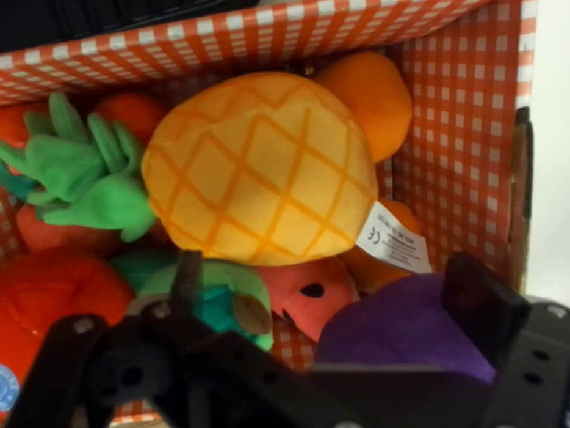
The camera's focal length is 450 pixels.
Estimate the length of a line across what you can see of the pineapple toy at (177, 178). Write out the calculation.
Physical size: about 15.1 cm
Opposite edges: (36, 193), (371, 158)
Size in pixels = sqrt((371 - 36)^2 + (193 - 158)^2) = 337 px
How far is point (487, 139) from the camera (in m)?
0.183
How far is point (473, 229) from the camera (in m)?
0.203
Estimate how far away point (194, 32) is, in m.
0.158
